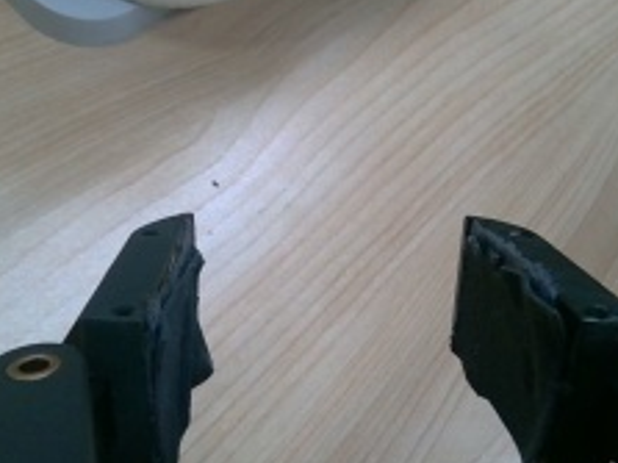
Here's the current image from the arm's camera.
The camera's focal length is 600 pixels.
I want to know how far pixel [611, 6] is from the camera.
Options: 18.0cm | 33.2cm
33.2cm
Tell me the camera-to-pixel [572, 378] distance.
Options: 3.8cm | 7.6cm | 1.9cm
7.6cm
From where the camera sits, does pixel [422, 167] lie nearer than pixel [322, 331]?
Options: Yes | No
No
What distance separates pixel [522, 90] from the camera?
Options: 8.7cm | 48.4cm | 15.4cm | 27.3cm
27.3cm
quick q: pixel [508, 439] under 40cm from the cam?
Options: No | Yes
Yes
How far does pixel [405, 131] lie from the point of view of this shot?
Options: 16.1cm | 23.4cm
23.4cm
